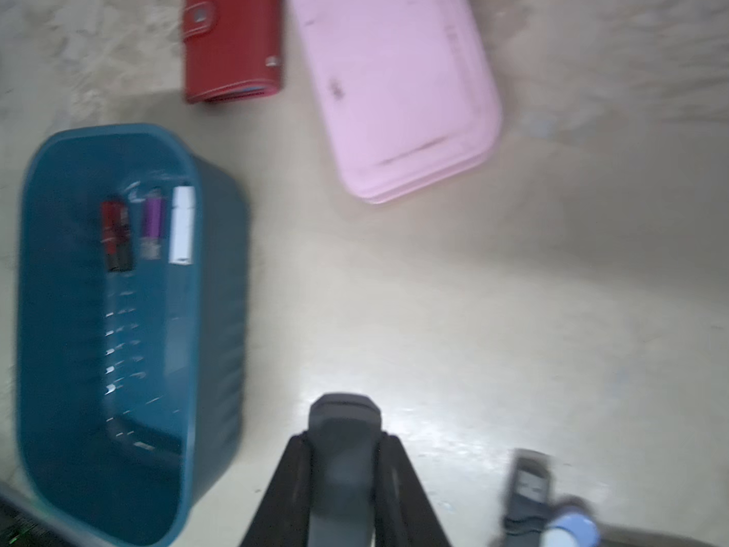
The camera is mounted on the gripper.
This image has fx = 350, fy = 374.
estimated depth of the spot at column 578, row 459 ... 199mm
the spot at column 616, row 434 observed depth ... 194mm
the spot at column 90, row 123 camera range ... 306mm
